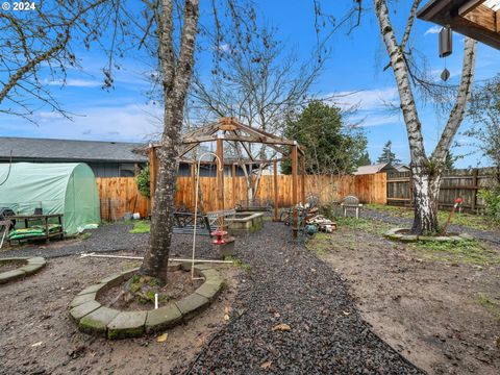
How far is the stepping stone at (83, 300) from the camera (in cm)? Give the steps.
Endpoints: (69, 305), (95, 295)
Actual span ≈ 32.3 cm
Span in the image = sqrt((95 - 69)^2 + (305 - 295)^2) = 28 px
Focal length ≈ 230 px
Distance from the camera = focal length * actual span / span in the image = 230 * 32.3 / 28 = 265.3 cm
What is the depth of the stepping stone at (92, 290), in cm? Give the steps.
Endpoints: (77, 295), (105, 285)
Actual span ≈ 36.5 cm
Span in the image = sqrt((105 - 77)^2 + (295 - 285)^2) = 30 px
Distance from the camera = focal length * actual span / span in the image = 230 * 36.5 / 30 = 279.8 cm
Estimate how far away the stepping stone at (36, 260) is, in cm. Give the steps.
Endpoints: (27, 260), (46, 260)
Actual span ≈ 35.8 cm
Span in the image = 46 - 27 = 19 px
Distance from the camera = focal length * actual span / span in the image = 230 * 35.8 / 19 = 433.4 cm
